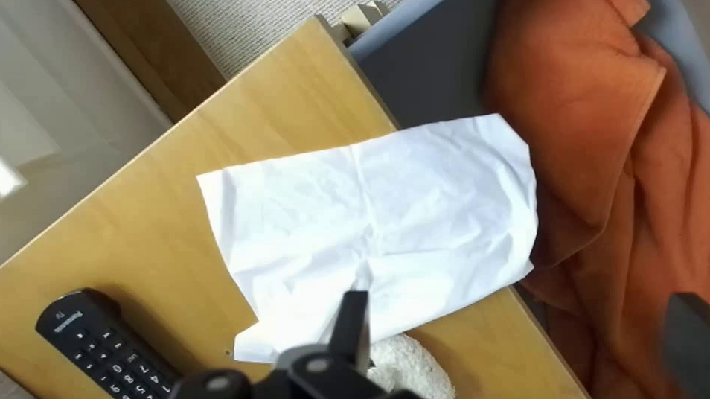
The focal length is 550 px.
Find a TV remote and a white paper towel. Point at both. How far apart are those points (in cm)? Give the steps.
TV remote: pixel (81, 324), depth: about 36.1 cm
White paper towel: pixel (395, 214), depth: about 34.6 cm
Offset across the image: about 22.0 cm
Depth offset = 36.1 - 34.6 = 1.5 cm
Distance = sqrt(offset across the image^2 + depth offset^2) = sqrt(22.0^2 + 1.5^2) = 22.1 cm
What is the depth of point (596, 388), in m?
0.67
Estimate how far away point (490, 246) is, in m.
0.35
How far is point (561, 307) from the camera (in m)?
0.61
